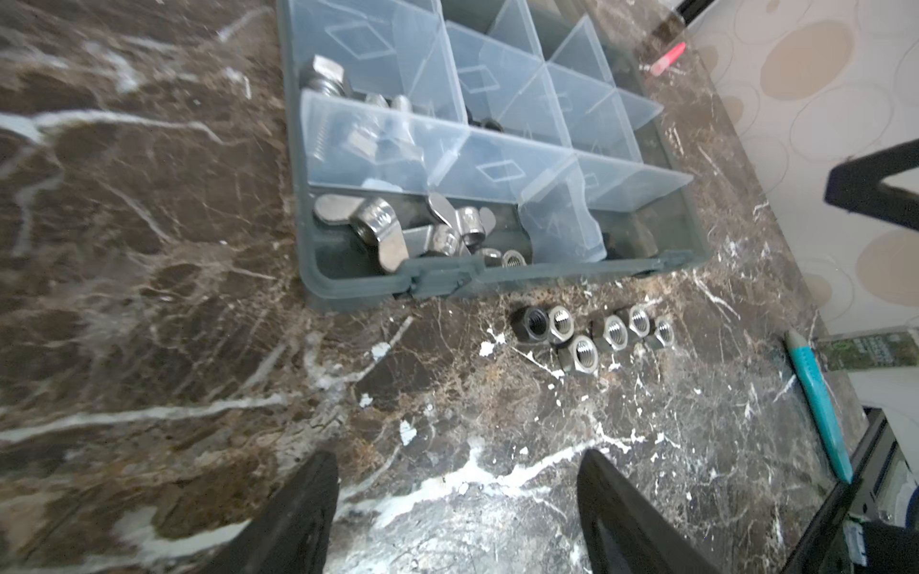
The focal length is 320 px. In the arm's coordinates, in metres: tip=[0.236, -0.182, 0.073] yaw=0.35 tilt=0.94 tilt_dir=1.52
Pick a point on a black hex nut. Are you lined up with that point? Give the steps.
Black hex nut: pixel (528, 319)
Spot straight below the gripper: (384, 454)
Gap right in the image ≈ 0.085 m
Gap up in the image ≈ 0.069 m
Image right, in the arm's axes = (cos(yaw), sin(yaw)) = (cos(0.35), sin(0.35)) = (0.939, 0.343)
Image up, in the arm's axes = (-sin(yaw), cos(yaw)) = (-0.343, 0.939)
Move = gap right * image right + gap up * image up = 0.085 * (0.939, 0.343) + 0.069 * (-0.343, 0.939) = (0.056, 0.094) m
New position = tip + move = (0.236, -0.182) + (0.056, 0.094) = (0.292, -0.088) m
Length of the move = sqrt(0.056^2 + 0.094^2) = 0.109 m
Lined up (within 0.02 m)? 0.109 >= 0.02, so no
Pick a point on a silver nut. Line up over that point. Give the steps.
Silver nut: pixel (579, 357)
Spot straight below the gripper: (384, 454)
Gap right in the image ≈ 0.131 m
Gap up in the image ≈ 0.050 m
Image right, in the arm's axes = (cos(yaw), sin(yaw)) = (cos(0.35), sin(0.35)) = (0.939, 0.343)
Image up, in the arm's axes = (-sin(yaw), cos(yaw)) = (-0.343, 0.939)
Move = gap right * image right + gap up * image up = 0.131 * (0.939, 0.343) + 0.050 * (-0.343, 0.939) = (0.106, 0.092) m
New position = tip + move = (0.236, -0.182) + (0.106, 0.092) = (0.342, -0.090) m
Length of the move = sqrt(0.106^2 + 0.092^2) = 0.140 m
Lined up already (within 0.02 m)? 0.140 >= 0.02, so no
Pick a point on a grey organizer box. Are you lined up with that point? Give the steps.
Grey organizer box: pixel (582, 190)
Spot straight below the gripper: (384, 454)
Gap right in the image ≈ 0.087 m
Gap up in the image ≈ 0.128 m
Image right, in the arm's axes = (cos(yaw), sin(yaw)) = (cos(0.35), sin(0.35)) = (0.939, 0.343)
Image up, in the arm's axes = (-sin(yaw), cos(yaw)) = (-0.343, 0.939)
Move = gap right * image right + gap up * image up = 0.087 * (0.939, 0.343) + 0.128 * (-0.343, 0.939) = (0.038, 0.150) m
New position = tip + move = (0.236, -0.182) + (0.038, 0.150) = (0.274, -0.032) m
Length of the move = sqrt(0.038^2 + 0.150^2) = 0.155 m
Lined up (within 0.02 m)? 0.155 >= 0.02, so no
